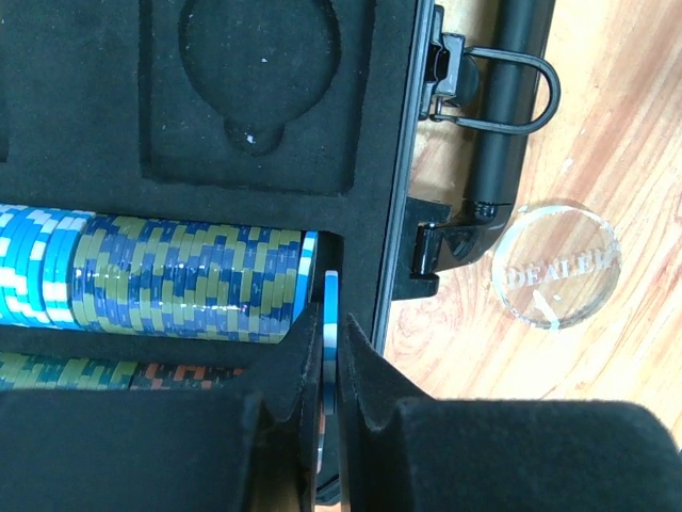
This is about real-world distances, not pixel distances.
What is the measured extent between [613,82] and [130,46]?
0.625 ft

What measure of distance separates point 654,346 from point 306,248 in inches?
7.71

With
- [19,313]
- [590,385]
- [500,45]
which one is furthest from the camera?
[590,385]

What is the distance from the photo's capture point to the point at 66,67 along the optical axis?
133mm

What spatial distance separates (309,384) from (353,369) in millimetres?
10

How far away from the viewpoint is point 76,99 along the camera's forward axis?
0.136 meters

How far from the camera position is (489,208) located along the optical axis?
185 millimetres

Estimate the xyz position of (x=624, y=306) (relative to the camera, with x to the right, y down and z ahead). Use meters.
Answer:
(0.139, 0.025, 0.226)

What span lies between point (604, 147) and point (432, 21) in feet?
0.374

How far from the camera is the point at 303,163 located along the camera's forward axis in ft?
0.514

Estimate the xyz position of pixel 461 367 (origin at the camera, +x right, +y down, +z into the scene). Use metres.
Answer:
(0.060, 0.055, 0.227)

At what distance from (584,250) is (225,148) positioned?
0.540 feet

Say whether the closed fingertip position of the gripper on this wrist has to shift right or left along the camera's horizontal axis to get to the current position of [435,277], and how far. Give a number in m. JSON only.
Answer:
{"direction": "right", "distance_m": 0.038}

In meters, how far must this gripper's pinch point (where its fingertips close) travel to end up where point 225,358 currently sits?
0.039

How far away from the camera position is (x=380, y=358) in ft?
0.319

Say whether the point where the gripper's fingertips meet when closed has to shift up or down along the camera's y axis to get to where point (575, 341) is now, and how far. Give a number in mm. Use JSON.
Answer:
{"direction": "down", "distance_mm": 23}

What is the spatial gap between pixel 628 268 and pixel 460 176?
9.6 cm

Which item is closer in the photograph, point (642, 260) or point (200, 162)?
point (200, 162)

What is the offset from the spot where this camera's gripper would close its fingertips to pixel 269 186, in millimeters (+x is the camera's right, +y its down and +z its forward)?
(-21, -43, 5)

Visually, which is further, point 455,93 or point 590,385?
point 590,385

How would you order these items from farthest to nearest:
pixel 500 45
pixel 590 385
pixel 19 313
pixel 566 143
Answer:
1. pixel 590 385
2. pixel 566 143
3. pixel 500 45
4. pixel 19 313

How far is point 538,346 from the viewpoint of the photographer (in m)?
0.228

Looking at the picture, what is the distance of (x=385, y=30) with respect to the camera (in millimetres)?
138

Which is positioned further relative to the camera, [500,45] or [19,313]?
[500,45]

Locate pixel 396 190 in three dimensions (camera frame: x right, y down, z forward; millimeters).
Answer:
(18, -21, 150)

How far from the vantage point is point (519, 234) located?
209 mm

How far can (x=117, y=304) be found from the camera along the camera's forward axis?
0.446 feet
